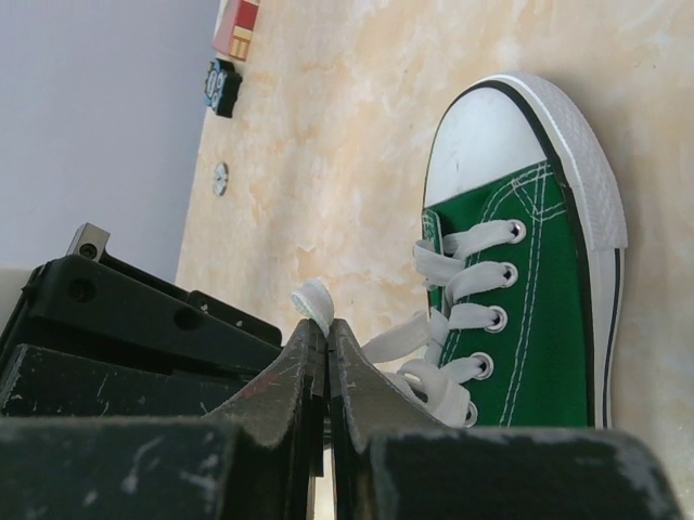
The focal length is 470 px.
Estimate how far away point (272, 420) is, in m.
0.072
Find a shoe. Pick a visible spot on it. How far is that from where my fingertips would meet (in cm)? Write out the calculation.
Where the fingertips would meet: pixel (325, 327), depth ≈ 14.9 cm
Shoe: pixel (518, 251), depth ≈ 17.2 cm
Forward = object depth - fingertip depth = 17.2 - 14.9 = 2.3 cm
Right of the fingertips ≈ 7.0 cm
Down from the fingertips ≈ -2.5 cm
Straight-line distance = √(forward² + right² + down²) = √(2.3² + 7.0² + (-2.5)²) = 7.8 cm
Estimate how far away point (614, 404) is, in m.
0.187
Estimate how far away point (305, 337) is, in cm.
12.1
